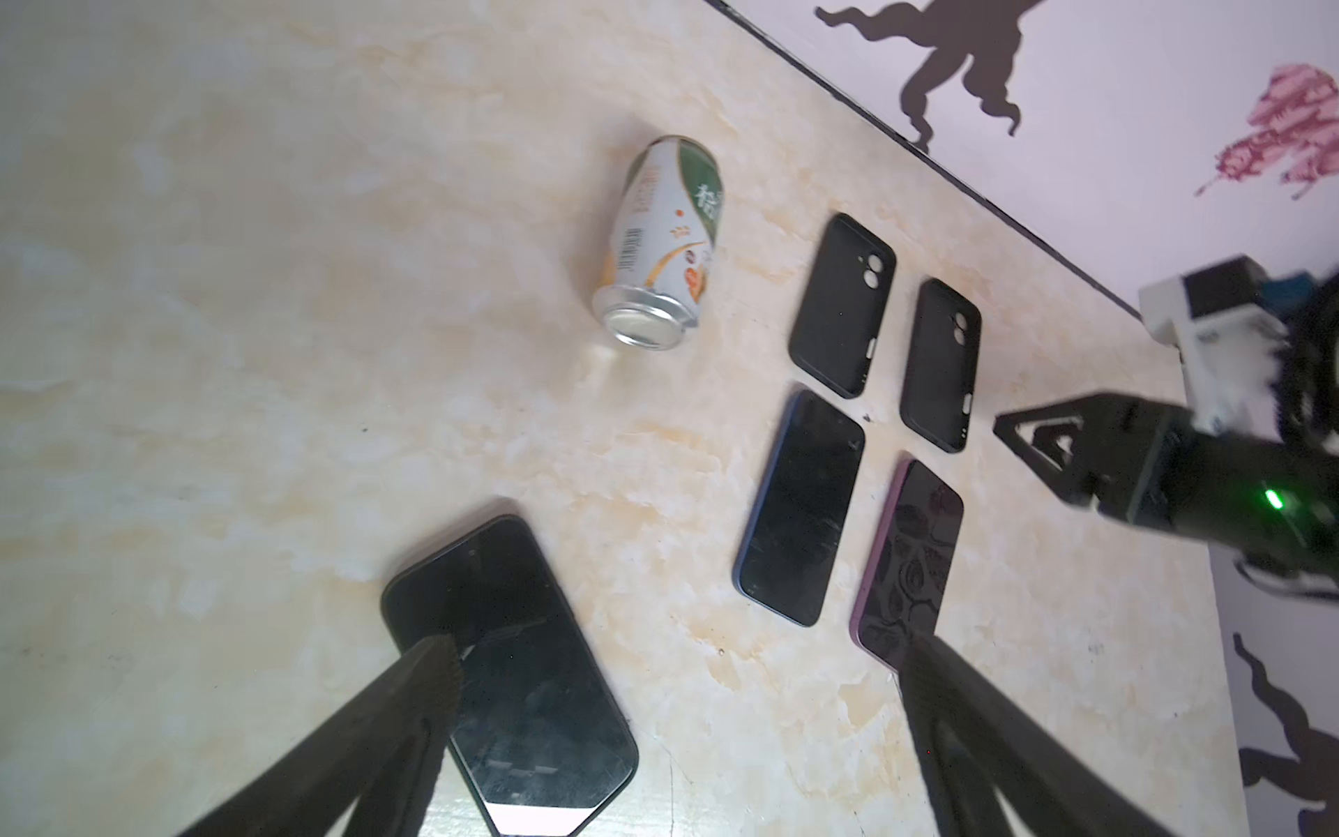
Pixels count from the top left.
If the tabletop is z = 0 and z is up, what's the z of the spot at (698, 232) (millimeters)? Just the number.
65

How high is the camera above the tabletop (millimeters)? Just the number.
279

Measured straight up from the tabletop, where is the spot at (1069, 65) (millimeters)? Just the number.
108

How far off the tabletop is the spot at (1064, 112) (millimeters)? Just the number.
81

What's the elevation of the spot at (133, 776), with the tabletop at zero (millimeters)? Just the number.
0

